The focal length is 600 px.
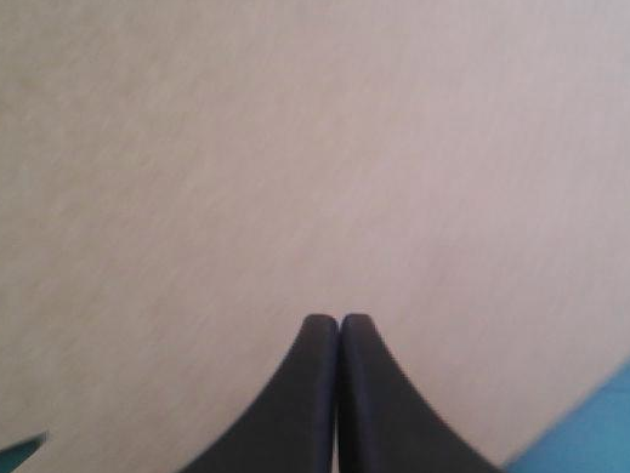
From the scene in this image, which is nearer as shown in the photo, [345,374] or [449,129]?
[345,374]

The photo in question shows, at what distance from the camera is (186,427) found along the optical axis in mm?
216

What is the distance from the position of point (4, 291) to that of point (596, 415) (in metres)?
0.220

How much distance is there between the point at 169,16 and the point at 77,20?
43 mm

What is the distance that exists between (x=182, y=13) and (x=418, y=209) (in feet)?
0.453

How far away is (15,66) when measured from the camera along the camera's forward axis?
270 millimetres

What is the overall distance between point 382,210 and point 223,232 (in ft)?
0.204

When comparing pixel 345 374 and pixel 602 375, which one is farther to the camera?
pixel 602 375

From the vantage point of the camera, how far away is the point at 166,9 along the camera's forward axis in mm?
267

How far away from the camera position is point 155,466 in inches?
8.44

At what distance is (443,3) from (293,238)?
11.9cm

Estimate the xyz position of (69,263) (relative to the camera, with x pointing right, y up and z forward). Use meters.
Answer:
(-0.096, -0.010, 0.240)

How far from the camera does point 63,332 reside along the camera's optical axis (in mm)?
232

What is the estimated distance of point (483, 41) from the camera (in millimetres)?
241

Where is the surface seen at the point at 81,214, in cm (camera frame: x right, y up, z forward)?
(-9.4, 0.9, 24.5)

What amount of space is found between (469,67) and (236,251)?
4.69 inches

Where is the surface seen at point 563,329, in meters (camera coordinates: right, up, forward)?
(0.085, -0.032, 0.207)

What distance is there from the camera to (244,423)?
8.1cm

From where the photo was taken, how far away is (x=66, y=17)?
273 mm

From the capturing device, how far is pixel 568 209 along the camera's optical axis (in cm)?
21.8

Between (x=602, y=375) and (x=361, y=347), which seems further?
(x=602, y=375)
